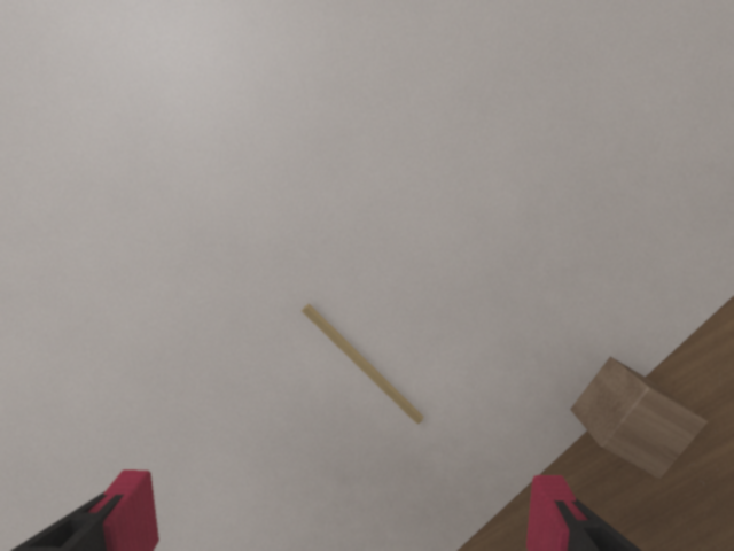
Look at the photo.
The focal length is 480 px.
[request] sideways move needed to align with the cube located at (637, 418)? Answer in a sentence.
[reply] Relative to the jaws, the side-to-side position of the cube located at (637, 418) is 10.4 cm to the right.
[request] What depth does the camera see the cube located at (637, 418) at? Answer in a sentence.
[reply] The distance between the lens and the cube located at (637, 418) is 17.5 cm.
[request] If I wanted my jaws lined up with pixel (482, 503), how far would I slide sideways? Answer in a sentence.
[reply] The left/right gap between the gripper fingers and pixel (482, 503) measures 5.6 cm to the right.
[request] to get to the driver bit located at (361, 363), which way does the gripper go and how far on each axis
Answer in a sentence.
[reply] To touch the driver bit located at (361, 363), the robot must shift its gripper 0.2 cm to the right, 0.2 cm up and 8.1 cm forward.
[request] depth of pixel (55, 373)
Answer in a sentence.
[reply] The camera is separated from pixel (55, 373) by 19.9 cm.
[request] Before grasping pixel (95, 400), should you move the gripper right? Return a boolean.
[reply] False
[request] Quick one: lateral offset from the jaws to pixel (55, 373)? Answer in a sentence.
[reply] The side-to-side move that centers the gripper on pixel (55, 373) is 12.4 cm to the left.
